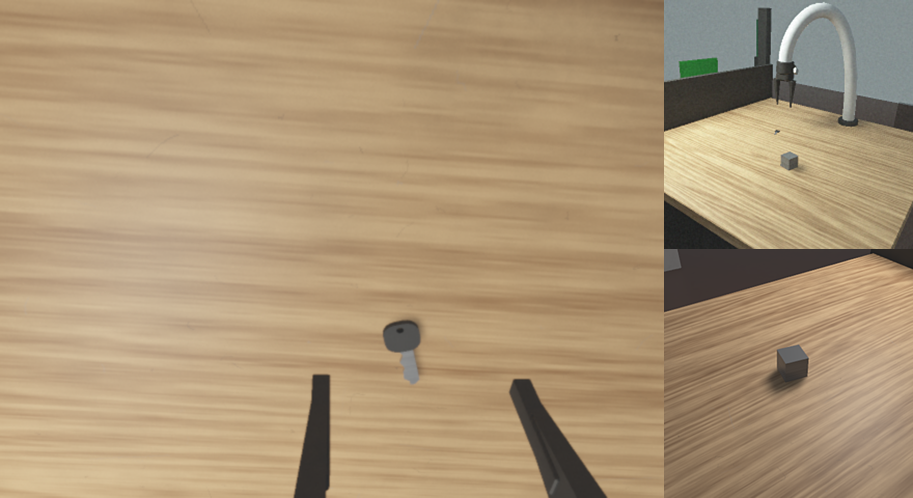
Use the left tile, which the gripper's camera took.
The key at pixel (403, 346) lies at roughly 0.266 meters from the camera.
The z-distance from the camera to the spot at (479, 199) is 0.223 meters.
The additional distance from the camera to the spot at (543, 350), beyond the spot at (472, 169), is 0.057 meters.
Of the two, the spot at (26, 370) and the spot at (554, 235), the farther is the spot at (26, 370).
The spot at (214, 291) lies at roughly 0.250 meters from the camera.
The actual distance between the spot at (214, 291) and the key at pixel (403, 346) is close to 0.106 meters.
